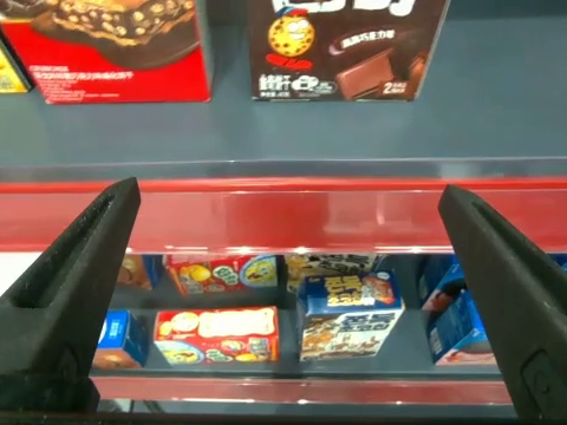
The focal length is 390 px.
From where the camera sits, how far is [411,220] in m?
0.200

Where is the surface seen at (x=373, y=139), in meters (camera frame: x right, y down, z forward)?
(0.046, -0.037, 0.204)

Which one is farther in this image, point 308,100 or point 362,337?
point 362,337

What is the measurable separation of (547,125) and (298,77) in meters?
0.137

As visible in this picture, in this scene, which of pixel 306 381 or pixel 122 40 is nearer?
pixel 122 40

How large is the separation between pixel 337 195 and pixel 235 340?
33.5cm

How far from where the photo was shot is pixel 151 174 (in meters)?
0.196

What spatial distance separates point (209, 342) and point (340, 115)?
359 mm

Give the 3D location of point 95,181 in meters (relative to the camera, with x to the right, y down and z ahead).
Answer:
(-0.098, -0.016, 0.197)

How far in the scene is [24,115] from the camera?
0.217m

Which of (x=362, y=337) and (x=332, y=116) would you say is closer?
(x=332, y=116)

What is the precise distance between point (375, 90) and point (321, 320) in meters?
0.286

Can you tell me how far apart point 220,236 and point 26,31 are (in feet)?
0.461

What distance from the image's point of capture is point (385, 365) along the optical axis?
1.714 ft

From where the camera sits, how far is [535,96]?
233 mm

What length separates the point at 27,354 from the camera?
2.57 inches

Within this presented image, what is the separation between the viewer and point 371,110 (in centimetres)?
21.8

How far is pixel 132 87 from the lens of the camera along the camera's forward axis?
0.698 ft

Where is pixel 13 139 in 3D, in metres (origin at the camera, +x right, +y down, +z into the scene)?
(-0.148, -0.040, 0.205)

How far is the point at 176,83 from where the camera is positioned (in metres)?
0.211

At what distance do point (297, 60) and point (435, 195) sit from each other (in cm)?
9.6
